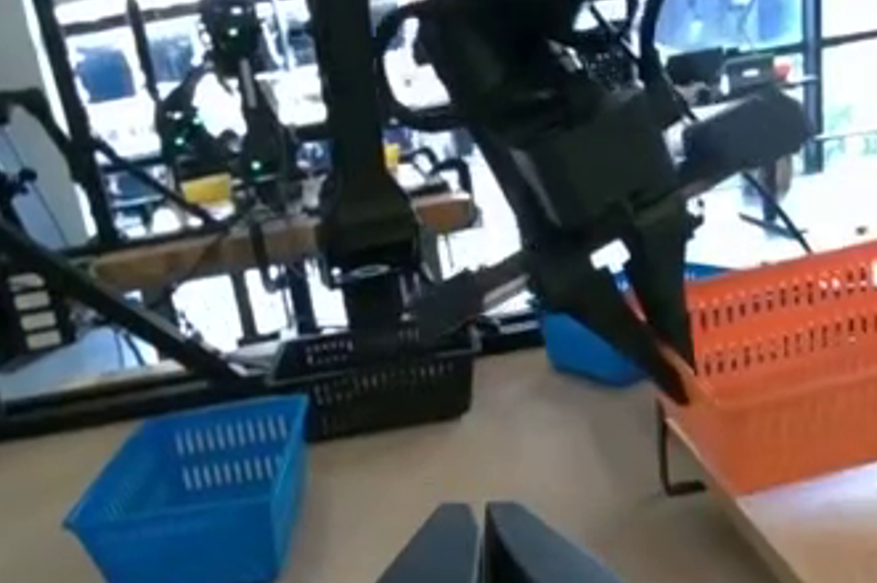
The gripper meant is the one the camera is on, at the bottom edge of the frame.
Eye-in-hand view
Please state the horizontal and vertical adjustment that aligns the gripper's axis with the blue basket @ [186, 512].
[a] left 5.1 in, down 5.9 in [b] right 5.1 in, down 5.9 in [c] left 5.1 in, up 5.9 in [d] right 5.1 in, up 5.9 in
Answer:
[a]
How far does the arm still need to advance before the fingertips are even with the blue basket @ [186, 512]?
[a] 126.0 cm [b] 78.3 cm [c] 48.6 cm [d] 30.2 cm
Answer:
[d]
